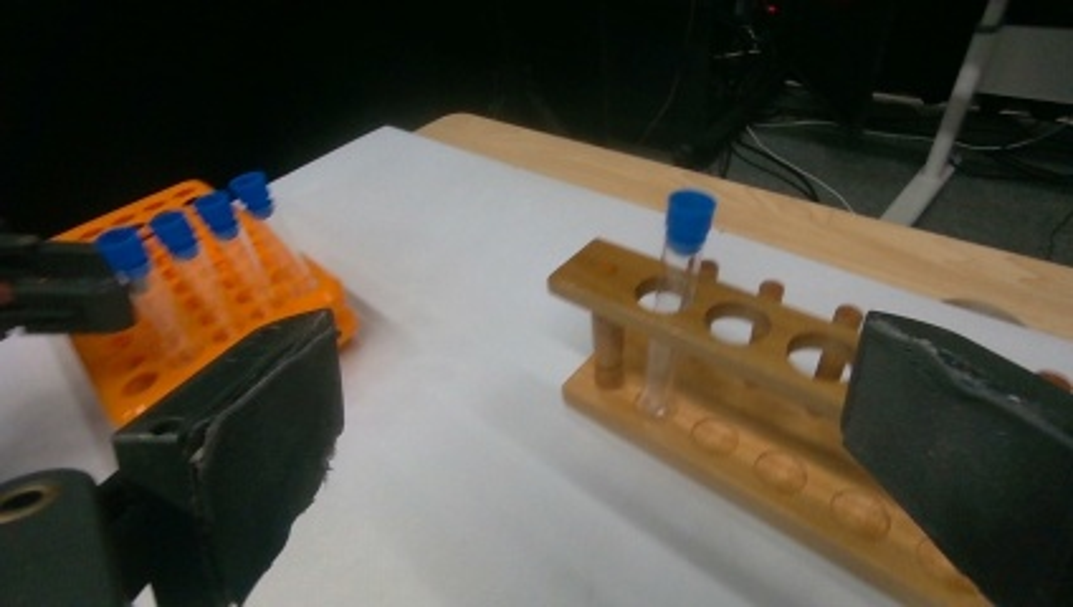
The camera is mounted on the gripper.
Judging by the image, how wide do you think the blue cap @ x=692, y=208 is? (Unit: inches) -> About 0.6 in
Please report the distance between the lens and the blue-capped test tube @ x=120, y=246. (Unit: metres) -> About 0.229 m
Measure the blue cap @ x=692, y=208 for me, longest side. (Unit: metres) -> About 0.022 m
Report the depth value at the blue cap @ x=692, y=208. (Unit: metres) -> About 0.184 m
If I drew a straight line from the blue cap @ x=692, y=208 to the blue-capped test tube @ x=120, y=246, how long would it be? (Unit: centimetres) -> About 23.1 cm
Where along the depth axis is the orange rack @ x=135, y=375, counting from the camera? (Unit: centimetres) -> About 27.1 cm
